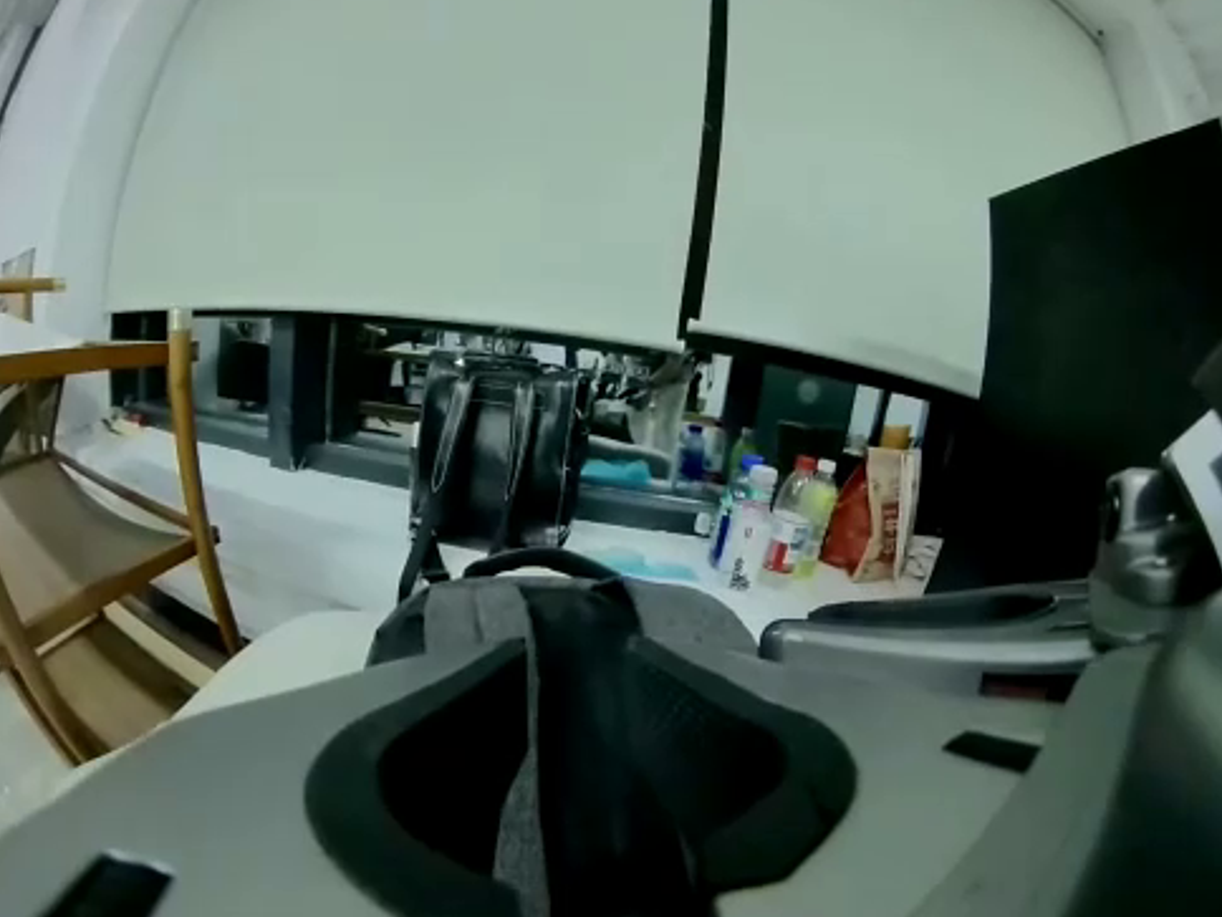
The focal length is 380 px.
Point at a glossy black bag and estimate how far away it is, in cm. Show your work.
Location: (498, 450)
Opposite edges: (413, 472), (577, 488)
Apparent span = sqrt((577 - 413)^2 + (488 - 472)^2) = 165 px
True span ≈ 25.8 cm
Depth = focal length * true span / apparent span = 380 * 25.8 / 165 = 59.4 cm
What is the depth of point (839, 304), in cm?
57.2
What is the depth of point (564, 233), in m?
0.573
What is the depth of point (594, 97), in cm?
52.2
